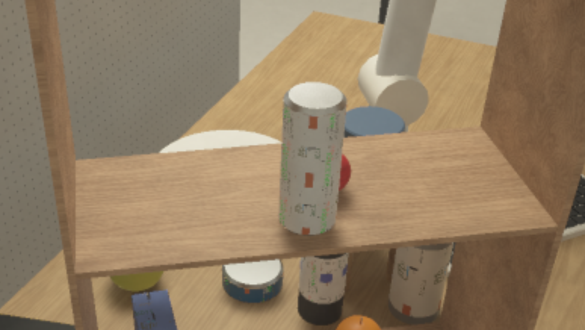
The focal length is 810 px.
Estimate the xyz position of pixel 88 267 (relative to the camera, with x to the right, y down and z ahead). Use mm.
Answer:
(-178, 89, 692)

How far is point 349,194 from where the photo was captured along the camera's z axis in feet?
2.62

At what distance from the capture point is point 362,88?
134.3 centimetres

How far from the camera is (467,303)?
989 millimetres

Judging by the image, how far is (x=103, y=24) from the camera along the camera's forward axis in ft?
4.83

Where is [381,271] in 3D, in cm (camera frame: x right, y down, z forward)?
(12.5, 15.2, 117.0)

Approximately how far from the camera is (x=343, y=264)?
1030 millimetres

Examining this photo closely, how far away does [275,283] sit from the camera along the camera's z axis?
1.10 m

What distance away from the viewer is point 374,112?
1054 millimetres

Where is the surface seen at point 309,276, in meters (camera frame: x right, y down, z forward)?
(0.020, 0.142, 1.035)

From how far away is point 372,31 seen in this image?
1838 mm

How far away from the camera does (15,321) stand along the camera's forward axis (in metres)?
1.04
